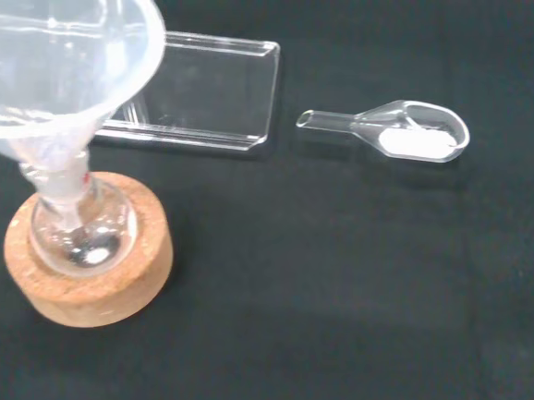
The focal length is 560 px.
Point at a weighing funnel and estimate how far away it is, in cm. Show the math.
Pixel: (408, 131)
Edge pixels: (300, 115), (469, 138)
Apparent span = √((469 − 300)² + (138 − 115)²) = 171 px
Actual span ≈ 10.9 cm
Distance = focal length × actual span / apparent span = 560 × 10.9 / 171 = 35.7 cm
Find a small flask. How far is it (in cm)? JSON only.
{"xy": [77, 231], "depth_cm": 26.3}
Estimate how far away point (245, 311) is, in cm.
30.3
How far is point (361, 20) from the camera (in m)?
0.44
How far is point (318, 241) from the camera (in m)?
0.33
